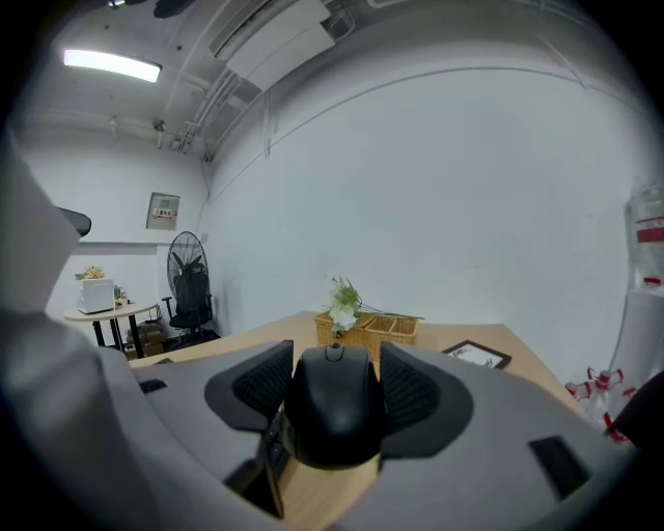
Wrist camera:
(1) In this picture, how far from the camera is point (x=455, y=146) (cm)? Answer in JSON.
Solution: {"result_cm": 48.8}
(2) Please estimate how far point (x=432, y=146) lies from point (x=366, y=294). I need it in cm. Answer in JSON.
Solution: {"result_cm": 76.3}
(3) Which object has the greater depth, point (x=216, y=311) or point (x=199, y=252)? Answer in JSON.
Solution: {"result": "point (x=216, y=311)"}
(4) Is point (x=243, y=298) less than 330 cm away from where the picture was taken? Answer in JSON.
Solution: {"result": true}
